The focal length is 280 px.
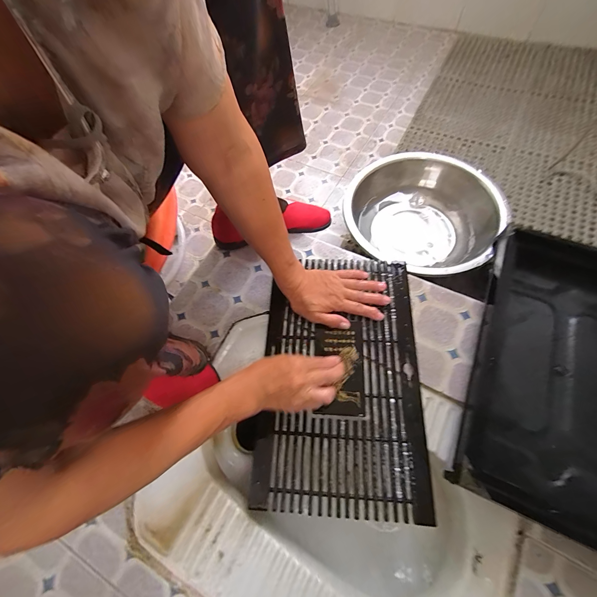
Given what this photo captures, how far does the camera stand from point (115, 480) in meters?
0.256

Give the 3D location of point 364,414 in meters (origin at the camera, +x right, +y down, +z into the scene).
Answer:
(0.099, 0.174, 0.417)

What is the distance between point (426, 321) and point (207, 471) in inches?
16.51

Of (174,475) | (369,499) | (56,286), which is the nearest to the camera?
(56,286)

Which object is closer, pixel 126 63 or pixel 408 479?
pixel 126 63

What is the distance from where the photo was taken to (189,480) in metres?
0.407

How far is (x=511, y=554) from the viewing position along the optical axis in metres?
0.343

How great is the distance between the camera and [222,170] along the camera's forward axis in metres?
0.327

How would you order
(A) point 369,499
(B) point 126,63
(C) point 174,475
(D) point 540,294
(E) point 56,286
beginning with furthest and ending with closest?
(D) point 540,294 → (C) point 174,475 → (A) point 369,499 → (B) point 126,63 → (E) point 56,286

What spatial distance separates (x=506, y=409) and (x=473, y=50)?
128.6cm

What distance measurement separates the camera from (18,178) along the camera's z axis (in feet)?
0.393

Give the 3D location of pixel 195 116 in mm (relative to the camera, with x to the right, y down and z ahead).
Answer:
(-94, -167, 257)

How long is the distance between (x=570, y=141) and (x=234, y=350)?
3.419 ft

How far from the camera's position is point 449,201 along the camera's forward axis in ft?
2.198

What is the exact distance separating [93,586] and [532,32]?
1.853m

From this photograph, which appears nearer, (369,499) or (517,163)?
(369,499)

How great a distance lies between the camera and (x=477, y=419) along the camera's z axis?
391mm

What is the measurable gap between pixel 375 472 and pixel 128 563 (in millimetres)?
343

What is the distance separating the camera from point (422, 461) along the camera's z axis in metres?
0.386

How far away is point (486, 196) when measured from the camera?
61.5cm

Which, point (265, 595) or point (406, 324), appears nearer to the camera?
point (265, 595)

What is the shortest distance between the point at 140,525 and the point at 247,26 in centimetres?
62.8

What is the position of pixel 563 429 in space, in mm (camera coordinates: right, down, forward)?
(367, 181, 388)
